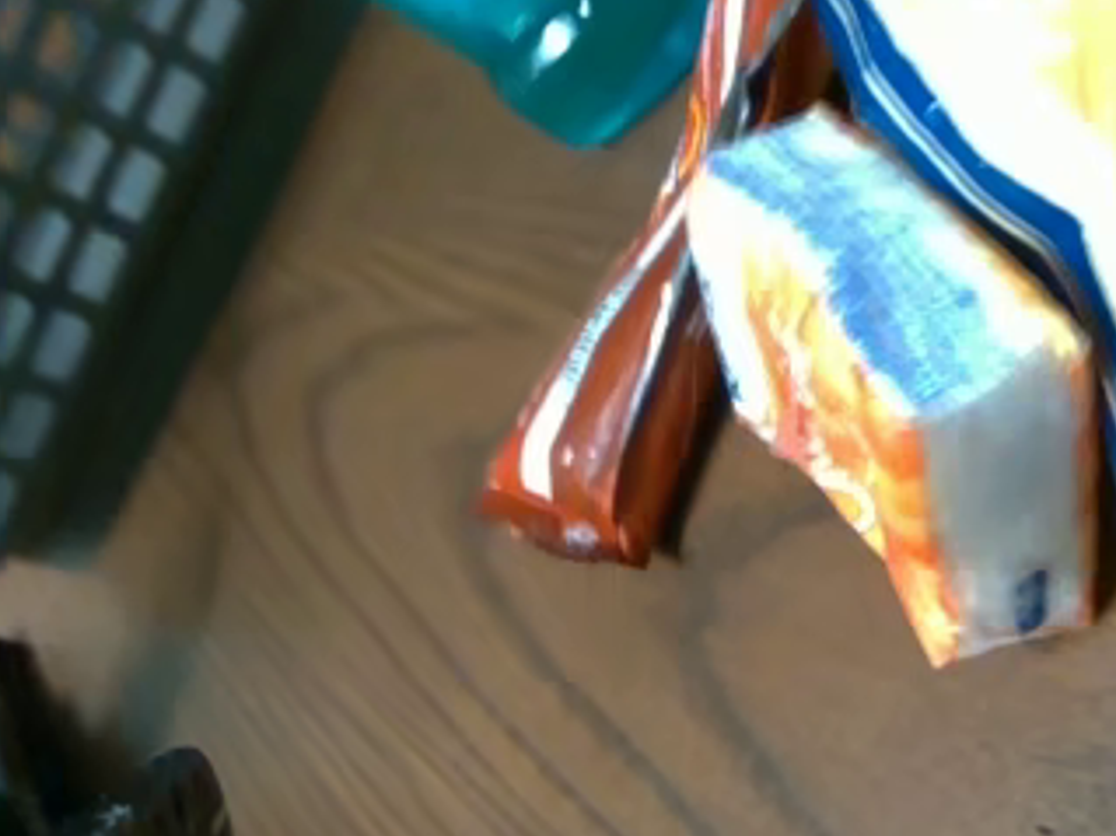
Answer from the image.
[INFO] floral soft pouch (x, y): No floral soft pouch in view
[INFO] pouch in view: Yes
